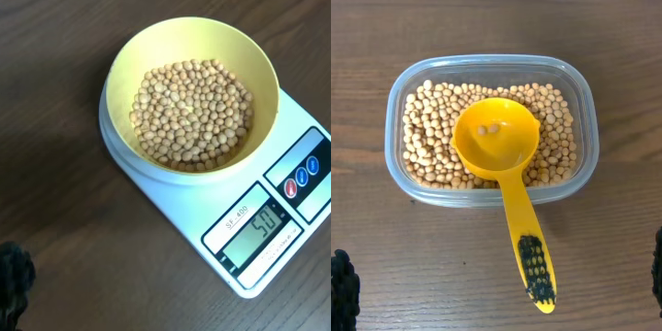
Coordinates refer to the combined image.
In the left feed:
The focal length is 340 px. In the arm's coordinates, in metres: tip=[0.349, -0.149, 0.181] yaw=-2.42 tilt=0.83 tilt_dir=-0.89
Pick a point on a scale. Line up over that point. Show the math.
Scale: at (167, 207)
Where the gripper would land: (178, 273)
Error right in the image ≈ -0.010 m
Error up in the image ≈ 0.049 m
Image right, in the arm's axes = (cos(yaw), sin(yaw)) = (cos(-2.42), sin(-2.42)) = (-0.751, -0.661)
Image up, in the arm's axes = (-sin(yaw), cos(yaw)) = (0.661, -0.751)
Move = error right × image right + error up × image up = -0.010 × (-0.751, -0.661) + 0.049 × (0.661, -0.751) = (0.040, -0.030) m
New position = tip + move = (0.349, -0.149) + (0.040, -0.030) = (0.389, -0.179) m
Length of the move = √(0.040² + (-0.030)²) = 0.050 m
Lined up already (within 0.02 m)? 0.050 ≥ 0.02, so no
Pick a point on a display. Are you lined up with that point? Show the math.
Display: at (256, 230)
Where the gripper would land: (178, 273)
Error right in the image ≈ 0.062 m
Error up in the image ≈ 0.032 m
Image right, in the arm's axes = (cos(yaw), sin(yaw)) = (cos(-2.42), sin(-2.42)) = (-0.751, -0.661)
Image up, in the arm's axes = (-sin(yaw), cos(yaw)) = (0.661, -0.751)
Move = error right × image right + error up × image up = 0.062 × (-0.751, -0.661) + 0.032 × (0.661, -0.751) = (-0.025, -0.065) m
New position = tip + move = (0.349, -0.149) + (-0.025, -0.065) = (0.324, -0.214) m
Length of the move = √((-0.025)² + (-0.065)²) = 0.070 m
Lined up (within 0.02 m)? 0.070 ≥ 0.02, so no
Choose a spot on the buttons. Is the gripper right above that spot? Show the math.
Buttons: at (302, 175)
Where the gripper would land: (178, 273)
Error right in the image ≈ 0.104 m
Error up in the image ≈ 0.079 m
Image right, in the arm's axes = (cos(yaw), sin(yaw)) = (cos(-2.42), sin(-2.42)) = (-0.751, -0.661)
Image up, in the arm's axes = (-sin(yaw), cos(yaw)) = (0.661, -0.751)
Move = error right × image right + error up × image up = 0.104 × (-0.751, -0.661) + 0.079 × (0.661, -0.751) = (-0.026, -0.128) m
New position = tip + move = (0.349, -0.149) + (-0.026, -0.128) = (0.323, -0.277) m
Length of the move = √((-0.026)² + (-0.128)²) = 0.131 m
Lined up (within 0.02 m)? 0.131 ≥ 0.02, so no
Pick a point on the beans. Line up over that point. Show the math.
Beans: at (191, 114)
Where the gripper would land: (178, 273)
Error right in the image ≈ 0.007 m
Error up in the image ≈ 0.119 m
Image right, in the arm's axes = (cos(yaw), sin(yaw)) = (cos(-2.42), sin(-2.42)) = (-0.751, -0.661)
Image up, in the arm's axes = (-sin(yaw), cos(yaw)) = (0.661, -0.751)
Move = error right × image right + error up × image up = 0.007 × (-0.751, -0.661) + 0.119 × (0.661, -0.751) = (0.073, -0.094) m
New position = tip + move = (0.349, -0.149) + (0.073, -0.094) = (0.422, -0.243) m
Length of the move = √(0.073² + (-0.094)²) = 0.119 m
Lined up already (within 0.02 m)? 0.119 ≥ 0.02, so no
